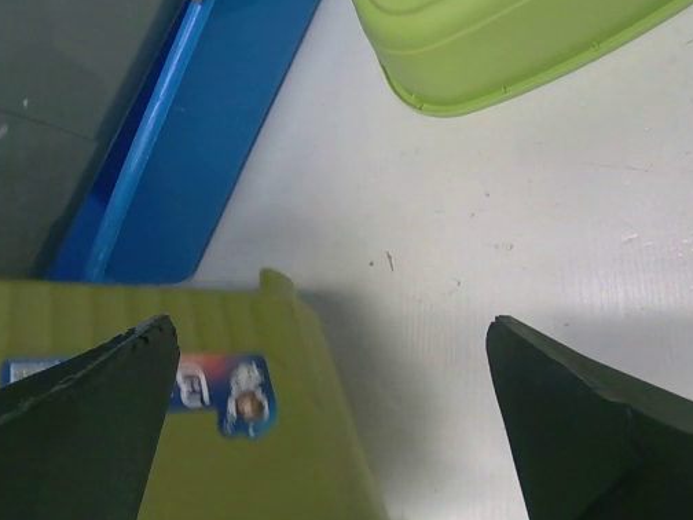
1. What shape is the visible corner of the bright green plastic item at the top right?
Its visible corner is rounded.
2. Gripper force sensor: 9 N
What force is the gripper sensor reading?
9 N
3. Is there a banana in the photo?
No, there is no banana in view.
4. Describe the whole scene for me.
Two dark gripper fingers reach in from the bottom corners over a pale, marked surface. An olive-green ribbed item with a colourful label is at the lower left, and part of a bright green plastic item is at the top right. A blue edge runs along the upper left, beside a grey area.
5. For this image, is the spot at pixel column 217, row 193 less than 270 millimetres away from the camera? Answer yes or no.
No.
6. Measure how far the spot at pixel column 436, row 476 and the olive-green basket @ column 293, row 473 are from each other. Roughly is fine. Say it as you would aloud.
One hundred thirty-nine millimetres.
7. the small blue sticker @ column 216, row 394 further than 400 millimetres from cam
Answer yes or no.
No.
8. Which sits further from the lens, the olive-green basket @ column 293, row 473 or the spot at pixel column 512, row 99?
The spot at pixel column 512, row 99.
